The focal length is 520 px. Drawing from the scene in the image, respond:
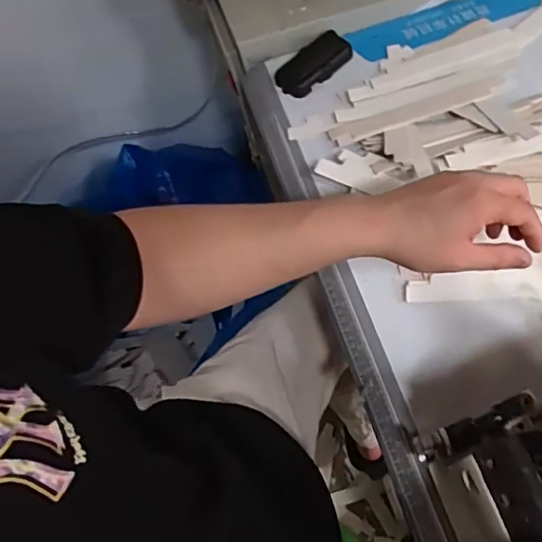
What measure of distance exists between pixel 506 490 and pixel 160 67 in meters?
1.097

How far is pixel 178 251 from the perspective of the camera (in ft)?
1.344

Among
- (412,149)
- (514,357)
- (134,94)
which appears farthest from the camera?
(134,94)

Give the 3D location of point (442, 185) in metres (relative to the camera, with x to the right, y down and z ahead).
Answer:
(0.138, -0.069, 0.398)

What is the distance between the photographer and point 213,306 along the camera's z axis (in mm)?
442

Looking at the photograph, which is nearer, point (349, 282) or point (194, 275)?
point (194, 275)

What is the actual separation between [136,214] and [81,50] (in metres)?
0.887

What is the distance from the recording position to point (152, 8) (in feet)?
3.488

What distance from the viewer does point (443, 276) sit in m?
0.534

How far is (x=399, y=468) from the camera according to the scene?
1.619 ft

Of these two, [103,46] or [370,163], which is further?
[103,46]

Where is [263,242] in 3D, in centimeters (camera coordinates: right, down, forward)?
(-0.1, -2.4, 40.8)

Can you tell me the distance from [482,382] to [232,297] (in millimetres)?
255

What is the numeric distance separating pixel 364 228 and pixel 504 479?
0.207 meters

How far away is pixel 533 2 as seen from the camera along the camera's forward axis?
0.669 m

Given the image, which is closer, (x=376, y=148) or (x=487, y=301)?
(x=487, y=301)

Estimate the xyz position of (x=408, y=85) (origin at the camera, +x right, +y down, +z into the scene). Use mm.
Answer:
(178, -239, 636)

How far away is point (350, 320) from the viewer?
55.1 cm

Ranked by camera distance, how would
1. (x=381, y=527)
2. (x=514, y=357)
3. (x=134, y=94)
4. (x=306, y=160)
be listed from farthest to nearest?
(x=134, y=94) → (x=381, y=527) → (x=306, y=160) → (x=514, y=357)

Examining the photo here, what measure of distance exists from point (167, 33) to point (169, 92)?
0.468 feet

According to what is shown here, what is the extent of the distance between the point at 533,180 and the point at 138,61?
927 mm

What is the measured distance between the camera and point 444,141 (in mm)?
576

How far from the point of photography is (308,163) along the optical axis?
0.629 metres
